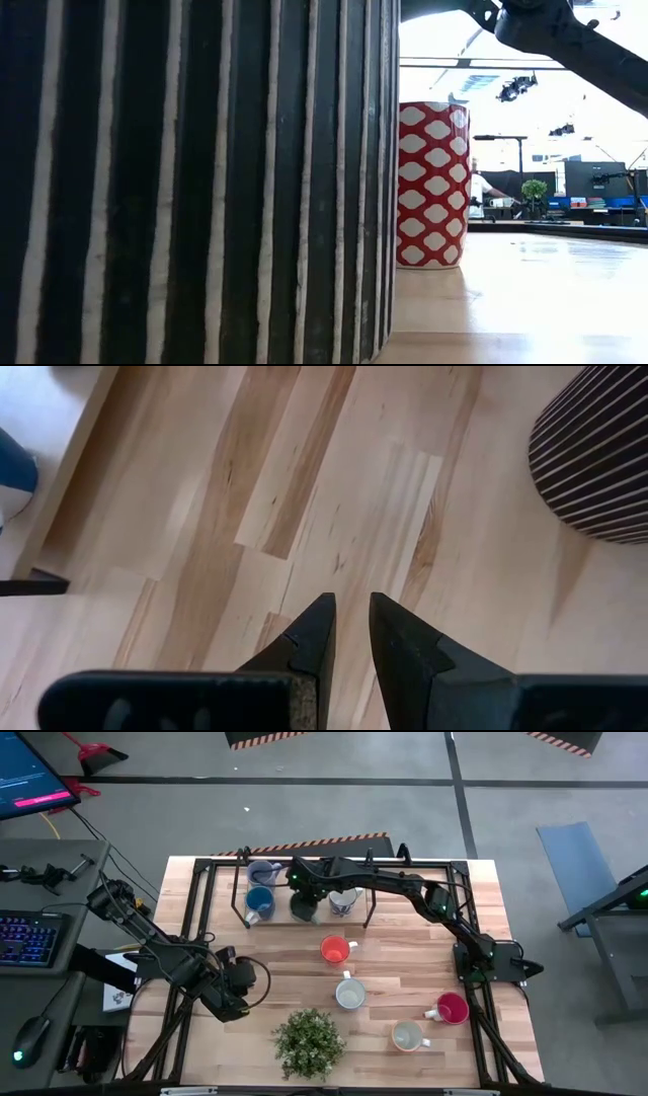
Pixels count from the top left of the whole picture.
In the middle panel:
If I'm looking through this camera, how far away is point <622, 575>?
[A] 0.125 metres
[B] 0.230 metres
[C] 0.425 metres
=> B
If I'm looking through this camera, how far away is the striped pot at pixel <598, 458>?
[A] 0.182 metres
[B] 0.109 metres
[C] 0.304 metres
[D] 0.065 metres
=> A
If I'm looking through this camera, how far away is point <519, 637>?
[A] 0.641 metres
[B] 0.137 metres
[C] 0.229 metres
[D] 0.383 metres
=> C
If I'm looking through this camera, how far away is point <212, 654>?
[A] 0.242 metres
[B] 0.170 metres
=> A
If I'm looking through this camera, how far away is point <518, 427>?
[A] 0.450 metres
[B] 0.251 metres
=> B
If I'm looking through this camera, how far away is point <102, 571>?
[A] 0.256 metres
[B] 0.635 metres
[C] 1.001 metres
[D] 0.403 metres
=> A
